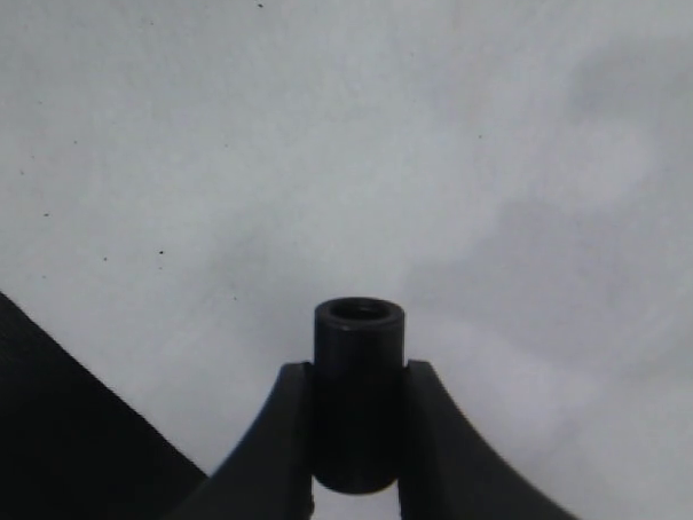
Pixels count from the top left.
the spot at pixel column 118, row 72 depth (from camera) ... 21.9 centimetres
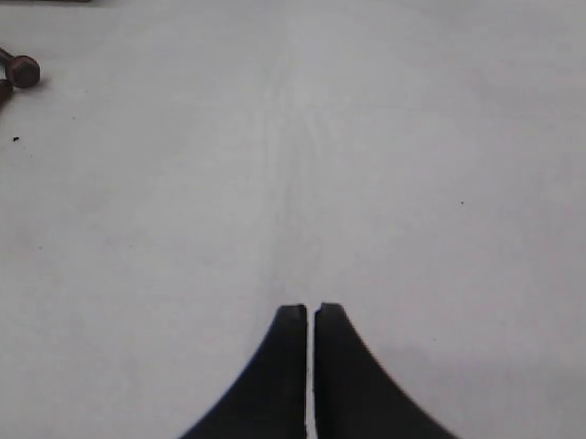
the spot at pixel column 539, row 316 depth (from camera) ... 22.8 centimetres
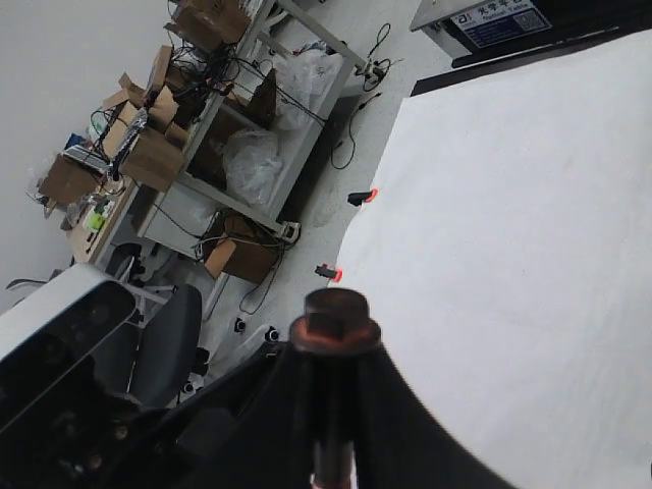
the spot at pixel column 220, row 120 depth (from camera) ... 233.9 centimetres
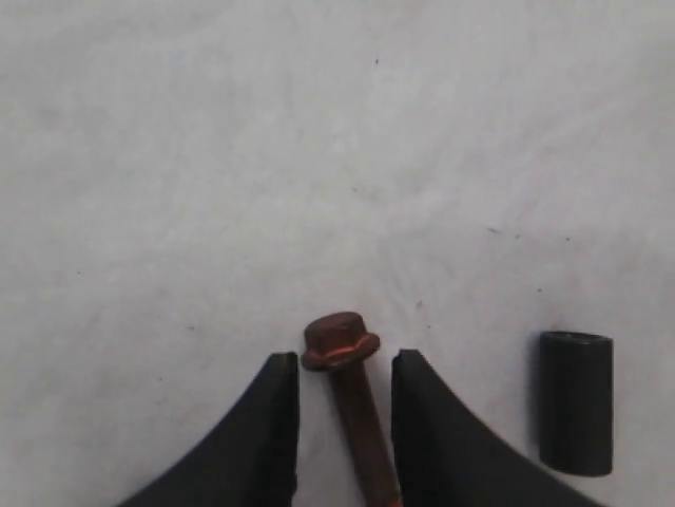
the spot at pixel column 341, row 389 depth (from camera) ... 13.5 centimetres
